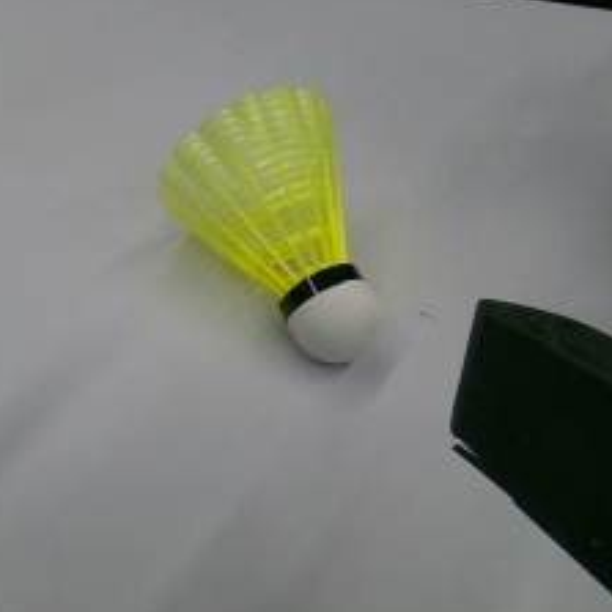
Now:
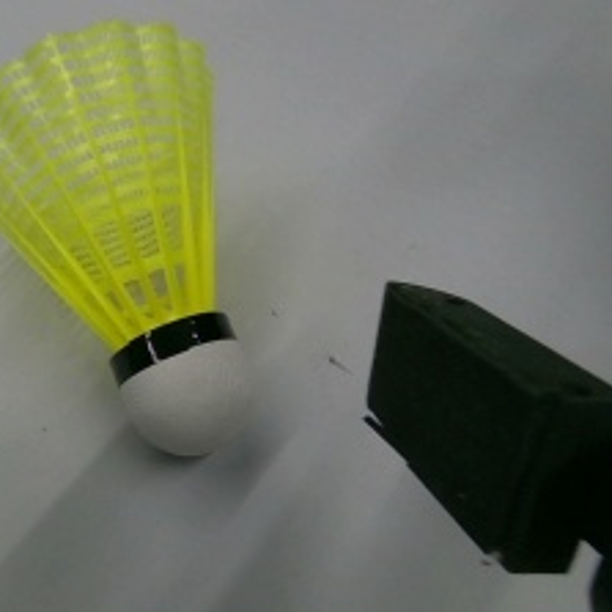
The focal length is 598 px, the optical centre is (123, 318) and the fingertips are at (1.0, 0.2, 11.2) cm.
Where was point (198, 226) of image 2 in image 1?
[336, 210]
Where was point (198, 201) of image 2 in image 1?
[335, 196]
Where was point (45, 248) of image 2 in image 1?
[237, 226]
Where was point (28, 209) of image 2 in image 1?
[228, 201]
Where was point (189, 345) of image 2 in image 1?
[338, 281]
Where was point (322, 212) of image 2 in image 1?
[400, 224]
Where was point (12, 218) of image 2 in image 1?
[213, 209]
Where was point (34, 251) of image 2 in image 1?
[227, 231]
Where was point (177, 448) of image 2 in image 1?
[328, 357]
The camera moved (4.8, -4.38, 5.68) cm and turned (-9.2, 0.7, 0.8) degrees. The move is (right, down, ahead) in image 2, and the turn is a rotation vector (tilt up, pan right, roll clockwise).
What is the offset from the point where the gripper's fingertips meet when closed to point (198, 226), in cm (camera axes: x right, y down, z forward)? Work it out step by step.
Match in image 1: (336, 210)
Lens distortion: small
Corrected for the turn = (336, 210) rotated by (9.2, -0.7, -0.8) degrees = (335, 105)
Parallax in x = 335 - 198 = 137 px
Pixels from centre = 335 - 123 = 212 px
Depth = (focal length * move right - pixels from centre * move ahead) / parallax = (598 * 4.8 - 212 * 5.68) / 137 = (2870.4 - 1204.16) / 137 = 1666.24 / 137 = 12.2 cm
Right of the camera = (x - centre x) * depth / focal length = (198 - 123) * 12.2 / 598 = 1.5 cm
Down from the camera = (y - centre y) * depth / focal length = (226 - 318) * 12.2 / 598 = -1.9 cm
From the fingertips = (right, down, depth) - fingertips = (1.5, -1.9, 12.2) - (1.0, 0.2, 11.2) = (0.5, -2.1, 1.0) cm
Between the fingers? no
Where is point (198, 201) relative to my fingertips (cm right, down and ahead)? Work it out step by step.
Match in image 1: (335, 196)
Lens distortion: small
Corrected for the turn = (335, 196) rotated by (9.2, -0.7, -0.8) degrees = (334, 89)
Parallax in x = 334 - 198 = 136 px
Pixels from centre = 334 - 123 = 211 px
Depth = (focal length * move right - pixels from centre * move ahead) / parallax = (598 * 4.8 - 211 * 5.68) / 136 = (2870.4 - 1198.48) / 136 = 1671.92 / 136 = 12.3 cm
Right of the camera = (x - centre x) * depth / focal length = (198 - 123) * 12.3 / 598 = 1.5 cm
Down from the camera = (y - centre y) * depth / focal length = (201 - 318) * 12.3 / 598 = -2.4 cm
From the fingertips = (right, down, depth) - fingertips = (1.5, -2.4, 12.3) - (1.0, 0.2, 11.2) = (0.5, -2.6, 1.1) cm
Between the fingers? no
